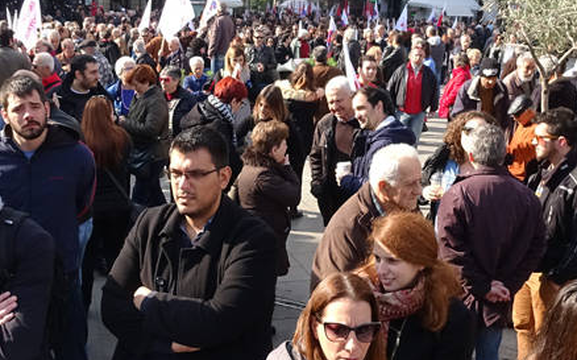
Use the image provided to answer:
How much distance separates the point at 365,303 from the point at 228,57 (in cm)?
729

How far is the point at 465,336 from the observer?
8.80 ft

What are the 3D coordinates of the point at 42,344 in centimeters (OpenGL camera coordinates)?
(-98, -66, -280)

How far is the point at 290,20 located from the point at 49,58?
2602 cm

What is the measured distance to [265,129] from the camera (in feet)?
14.8

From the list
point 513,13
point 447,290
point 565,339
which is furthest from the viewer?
point 513,13

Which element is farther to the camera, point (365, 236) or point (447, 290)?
point (365, 236)

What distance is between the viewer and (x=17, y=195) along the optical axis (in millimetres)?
3881

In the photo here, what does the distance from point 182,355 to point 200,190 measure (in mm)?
642

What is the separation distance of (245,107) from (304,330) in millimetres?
4703

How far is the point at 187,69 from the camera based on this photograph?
13.7 m

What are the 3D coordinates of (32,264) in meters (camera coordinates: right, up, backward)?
(-0.96, -0.31, -2.62)

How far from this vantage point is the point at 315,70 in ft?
28.8

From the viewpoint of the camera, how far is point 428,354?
2654 millimetres

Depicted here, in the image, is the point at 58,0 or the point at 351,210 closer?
the point at 351,210

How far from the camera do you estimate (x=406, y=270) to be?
106 inches

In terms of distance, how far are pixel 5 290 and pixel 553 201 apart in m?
3.16

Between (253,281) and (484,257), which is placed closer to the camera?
(253,281)

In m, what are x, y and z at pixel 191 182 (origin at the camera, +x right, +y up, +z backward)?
(-0.38, -0.01, -2.79)

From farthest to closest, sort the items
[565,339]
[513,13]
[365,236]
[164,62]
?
[164,62] → [513,13] → [365,236] → [565,339]

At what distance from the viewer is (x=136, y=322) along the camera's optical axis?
8.94 feet

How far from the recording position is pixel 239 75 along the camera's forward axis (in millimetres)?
9278

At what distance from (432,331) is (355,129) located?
3.28 metres
